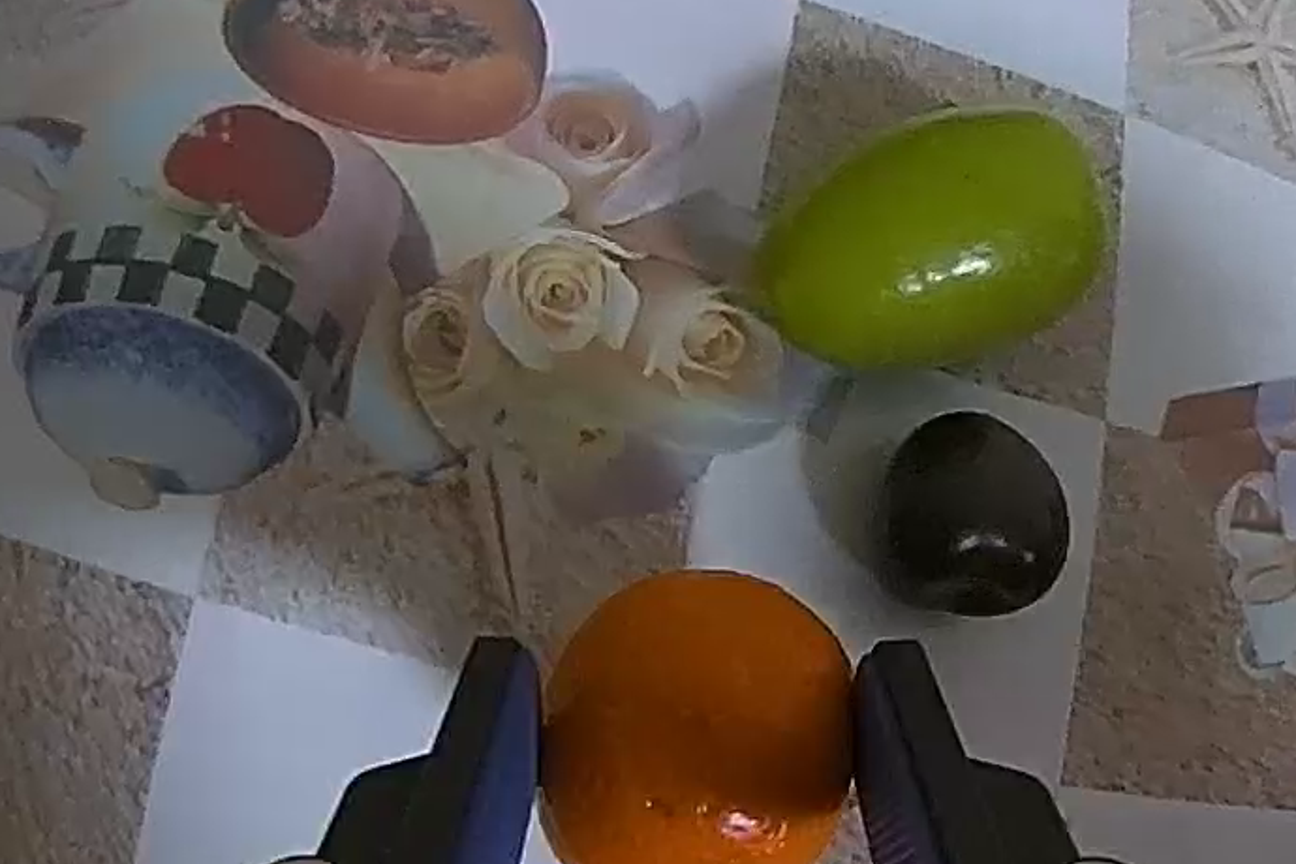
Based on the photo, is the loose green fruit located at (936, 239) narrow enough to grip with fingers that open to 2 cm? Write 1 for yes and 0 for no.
0
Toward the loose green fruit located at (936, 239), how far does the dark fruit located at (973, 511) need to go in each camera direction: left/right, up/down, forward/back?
left by 0.6 cm, up by 3.7 cm and back by 0.1 cm
